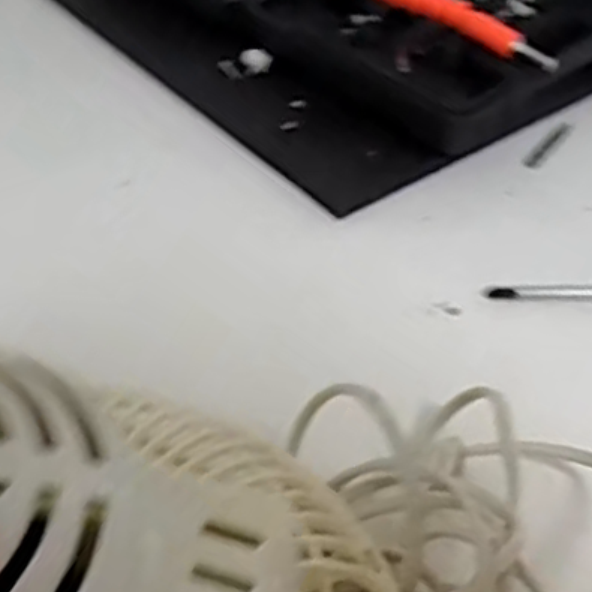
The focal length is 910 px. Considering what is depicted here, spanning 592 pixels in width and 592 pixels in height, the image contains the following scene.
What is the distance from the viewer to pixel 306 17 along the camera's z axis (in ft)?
1.720

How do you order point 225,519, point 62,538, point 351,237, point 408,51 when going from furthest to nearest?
point 408,51 → point 351,237 → point 225,519 → point 62,538

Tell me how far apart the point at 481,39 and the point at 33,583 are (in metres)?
0.414

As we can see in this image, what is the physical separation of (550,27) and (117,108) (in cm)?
26.6

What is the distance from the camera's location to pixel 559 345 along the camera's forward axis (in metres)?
0.389

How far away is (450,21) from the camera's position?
0.491m

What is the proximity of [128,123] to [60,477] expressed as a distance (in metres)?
0.356

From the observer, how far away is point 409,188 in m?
0.452

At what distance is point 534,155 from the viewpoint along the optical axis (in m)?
0.474

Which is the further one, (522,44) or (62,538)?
(522,44)

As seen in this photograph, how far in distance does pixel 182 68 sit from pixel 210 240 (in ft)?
0.427

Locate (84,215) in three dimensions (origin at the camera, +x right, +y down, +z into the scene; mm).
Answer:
(-105, -40, 453)

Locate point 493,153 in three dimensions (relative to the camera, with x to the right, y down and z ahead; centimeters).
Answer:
(10.3, -7.4, 46.8)

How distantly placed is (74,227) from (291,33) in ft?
0.535

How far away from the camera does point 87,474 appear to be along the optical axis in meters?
0.156

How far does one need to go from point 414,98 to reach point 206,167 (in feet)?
0.377

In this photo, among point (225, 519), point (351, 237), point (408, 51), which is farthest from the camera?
point (408, 51)

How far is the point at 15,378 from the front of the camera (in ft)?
0.540

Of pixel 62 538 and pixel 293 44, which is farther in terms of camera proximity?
pixel 293 44

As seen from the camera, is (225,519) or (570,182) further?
(570,182)

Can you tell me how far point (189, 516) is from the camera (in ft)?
0.568

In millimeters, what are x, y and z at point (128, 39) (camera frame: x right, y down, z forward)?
(-102, -155, 548)

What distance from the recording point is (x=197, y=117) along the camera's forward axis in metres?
0.493
